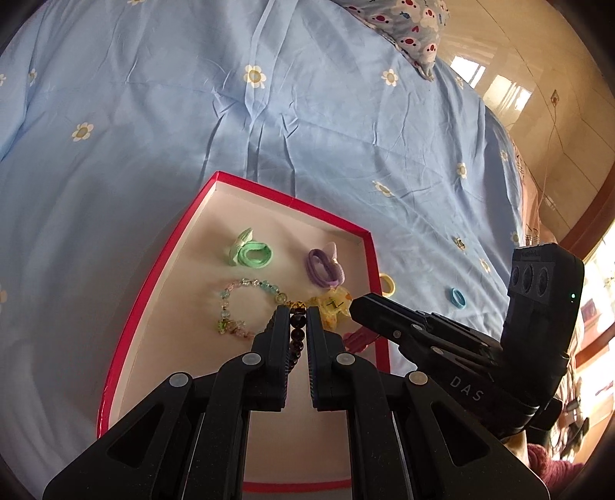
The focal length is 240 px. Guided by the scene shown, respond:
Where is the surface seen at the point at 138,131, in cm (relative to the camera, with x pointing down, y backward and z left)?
(-20.1, -29.1, 26.2)

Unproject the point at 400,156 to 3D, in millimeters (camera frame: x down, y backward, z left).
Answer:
(-222, -479, -241)

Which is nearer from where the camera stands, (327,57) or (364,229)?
(364,229)

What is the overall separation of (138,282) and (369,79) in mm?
558

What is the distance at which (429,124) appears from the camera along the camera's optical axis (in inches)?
18.70

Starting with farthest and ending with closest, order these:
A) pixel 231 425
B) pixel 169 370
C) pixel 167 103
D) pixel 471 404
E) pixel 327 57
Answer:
pixel 327 57 > pixel 167 103 > pixel 169 370 > pixel 471 404 > pixel 231 425

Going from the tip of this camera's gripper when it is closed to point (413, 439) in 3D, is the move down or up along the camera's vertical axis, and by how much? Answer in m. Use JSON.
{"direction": "down", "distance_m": 0.019}

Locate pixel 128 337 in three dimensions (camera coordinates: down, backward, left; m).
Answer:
(0.057, -0.123, 0.113)

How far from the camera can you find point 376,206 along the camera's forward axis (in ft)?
1.253

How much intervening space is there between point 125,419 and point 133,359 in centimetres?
11.5

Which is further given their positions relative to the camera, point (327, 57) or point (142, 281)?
point (327, 57)

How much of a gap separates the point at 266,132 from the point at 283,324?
37.8 cm

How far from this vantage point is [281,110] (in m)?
0.376

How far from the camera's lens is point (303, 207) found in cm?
28.5

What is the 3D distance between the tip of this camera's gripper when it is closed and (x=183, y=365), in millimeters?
99

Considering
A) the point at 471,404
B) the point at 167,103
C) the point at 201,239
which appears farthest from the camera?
the point at 167,103

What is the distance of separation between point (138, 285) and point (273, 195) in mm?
179

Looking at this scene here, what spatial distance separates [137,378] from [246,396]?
126mm

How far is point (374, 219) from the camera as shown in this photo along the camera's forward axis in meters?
0.344

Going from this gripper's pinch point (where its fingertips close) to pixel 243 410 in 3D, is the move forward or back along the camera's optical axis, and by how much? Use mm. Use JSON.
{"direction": "back", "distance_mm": 72}

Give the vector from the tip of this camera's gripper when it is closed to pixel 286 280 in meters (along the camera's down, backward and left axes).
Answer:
(-0.007, -0.103, 0.010)

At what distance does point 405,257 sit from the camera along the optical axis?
0.336 metres

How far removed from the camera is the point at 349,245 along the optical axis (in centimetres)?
30.4

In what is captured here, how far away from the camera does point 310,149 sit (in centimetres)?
41.1

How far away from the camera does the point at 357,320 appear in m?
0.153

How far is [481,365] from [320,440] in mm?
133

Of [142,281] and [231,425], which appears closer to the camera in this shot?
[231,425]
